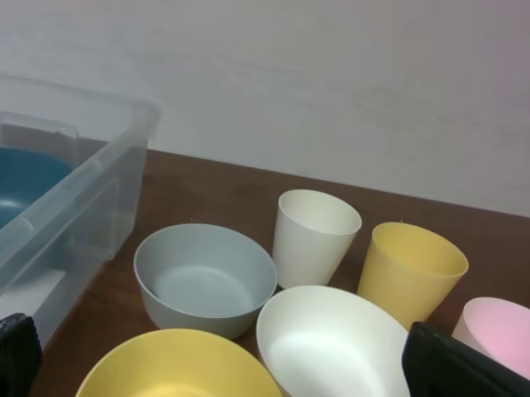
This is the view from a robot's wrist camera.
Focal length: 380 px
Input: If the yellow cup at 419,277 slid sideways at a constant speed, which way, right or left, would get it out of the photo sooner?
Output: right
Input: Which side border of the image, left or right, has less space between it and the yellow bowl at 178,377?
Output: left
